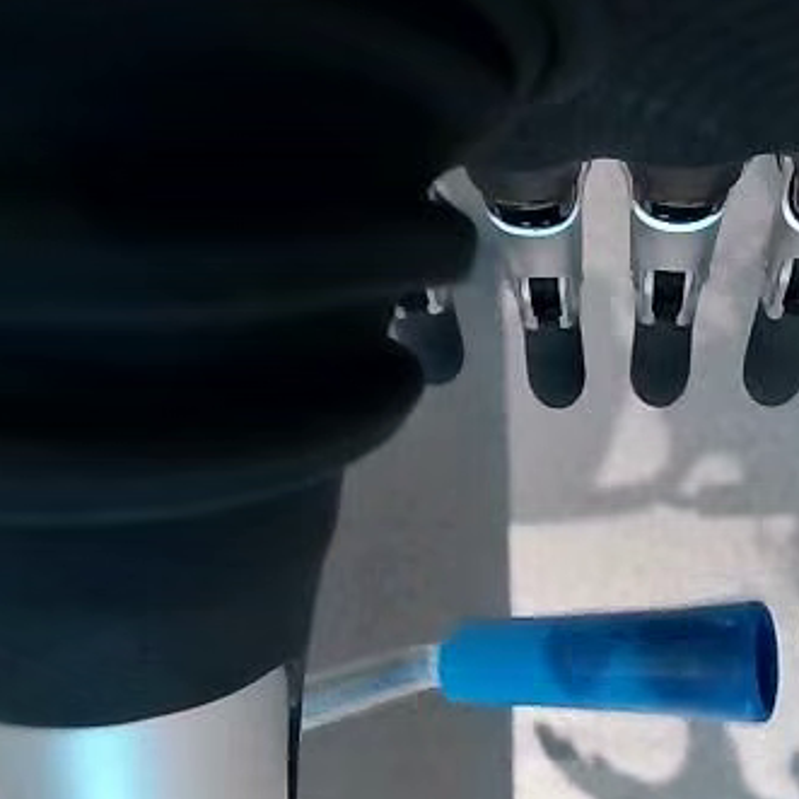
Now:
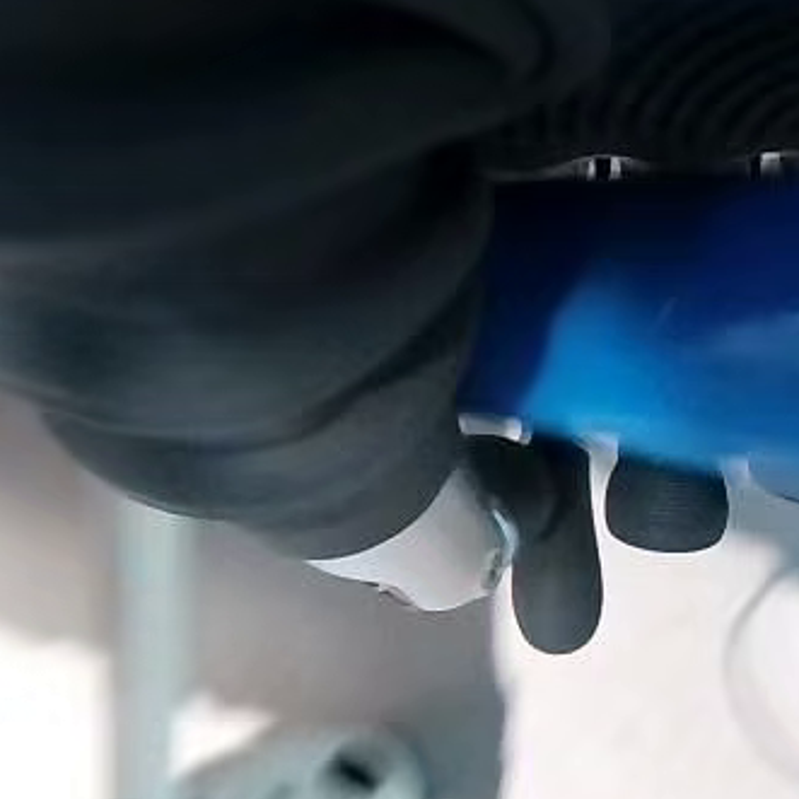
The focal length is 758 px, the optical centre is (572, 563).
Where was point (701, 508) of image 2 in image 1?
moved
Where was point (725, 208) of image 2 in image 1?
moved
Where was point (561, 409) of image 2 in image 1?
moved
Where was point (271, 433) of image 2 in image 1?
on the gripper
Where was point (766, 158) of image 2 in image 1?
moved
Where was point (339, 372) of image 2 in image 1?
on the gripper
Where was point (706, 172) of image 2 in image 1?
moved
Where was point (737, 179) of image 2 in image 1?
moved
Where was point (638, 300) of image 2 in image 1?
moved
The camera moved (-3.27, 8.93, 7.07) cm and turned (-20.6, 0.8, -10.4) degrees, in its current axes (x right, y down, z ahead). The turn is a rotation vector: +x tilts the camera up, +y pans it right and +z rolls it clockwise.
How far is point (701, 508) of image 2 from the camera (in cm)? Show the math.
In image 1: it moved, so can't triangulate
Depth ≈ 13.2 cm
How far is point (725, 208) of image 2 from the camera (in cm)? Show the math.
In image 1: it moved, so can't triangulate
Depth ≈ 7.8 cm
